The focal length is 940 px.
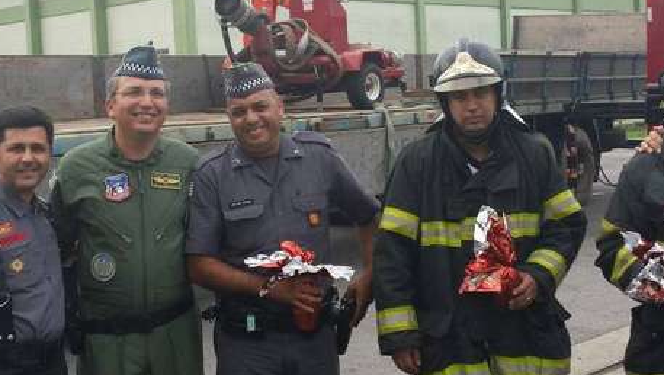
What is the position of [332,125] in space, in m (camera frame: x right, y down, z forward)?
(0.00, -0.51, 7.74)

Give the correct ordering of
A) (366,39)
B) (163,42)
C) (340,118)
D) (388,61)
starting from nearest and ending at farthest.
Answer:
(340,118) → (388,61) → (163,42) → (366,39)

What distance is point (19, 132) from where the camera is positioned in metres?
2.99

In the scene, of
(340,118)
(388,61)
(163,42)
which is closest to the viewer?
(340,118)

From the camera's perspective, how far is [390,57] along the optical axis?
10.1 metres

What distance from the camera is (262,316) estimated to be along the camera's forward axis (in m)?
3.13

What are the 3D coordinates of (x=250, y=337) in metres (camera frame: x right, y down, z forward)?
(-0.27, 0.50, 3.14)

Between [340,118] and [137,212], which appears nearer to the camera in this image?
[137,212]

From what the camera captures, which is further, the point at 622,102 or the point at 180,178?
the point at 622,102

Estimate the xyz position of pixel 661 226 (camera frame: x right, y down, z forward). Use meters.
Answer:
(1.04, 0.12, 2.97)

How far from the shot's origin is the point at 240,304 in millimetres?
3157

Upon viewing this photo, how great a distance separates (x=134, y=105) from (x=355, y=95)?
657 cm

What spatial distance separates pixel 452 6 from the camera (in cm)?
3018

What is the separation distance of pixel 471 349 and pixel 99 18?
23.2 meters

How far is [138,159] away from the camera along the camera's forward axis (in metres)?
3.20

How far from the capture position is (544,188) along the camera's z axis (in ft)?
9.96

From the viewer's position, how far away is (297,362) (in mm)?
3148

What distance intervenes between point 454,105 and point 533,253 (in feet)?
1.76

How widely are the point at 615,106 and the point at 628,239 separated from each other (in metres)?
9.41

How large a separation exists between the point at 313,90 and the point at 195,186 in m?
6.34

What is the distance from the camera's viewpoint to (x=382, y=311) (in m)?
3.01

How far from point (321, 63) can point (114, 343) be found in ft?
21.0
